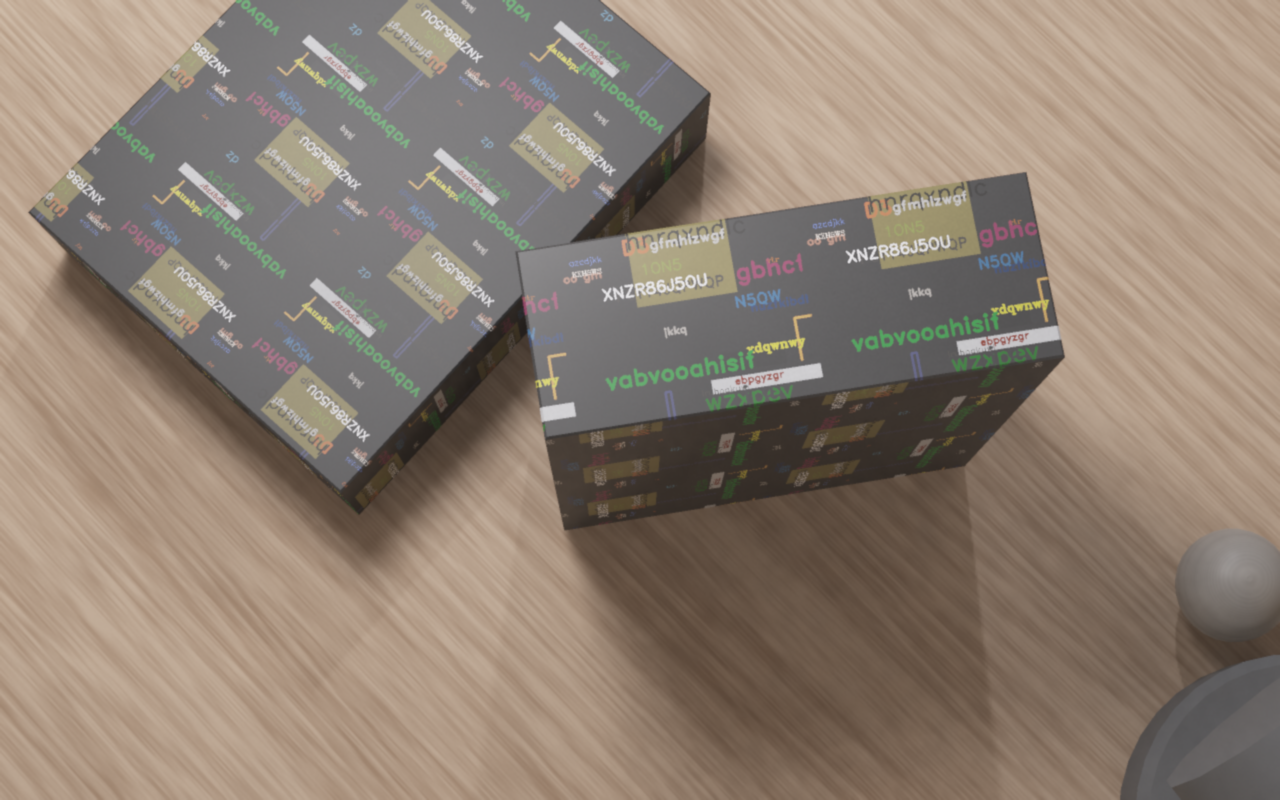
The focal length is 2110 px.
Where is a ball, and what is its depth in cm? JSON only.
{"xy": [1230, 585], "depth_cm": 77.9}
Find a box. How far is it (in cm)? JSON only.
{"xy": [369, 202], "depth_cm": 79.2}
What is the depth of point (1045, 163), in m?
0.85
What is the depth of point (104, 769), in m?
0.80
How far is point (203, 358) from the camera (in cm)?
77.9
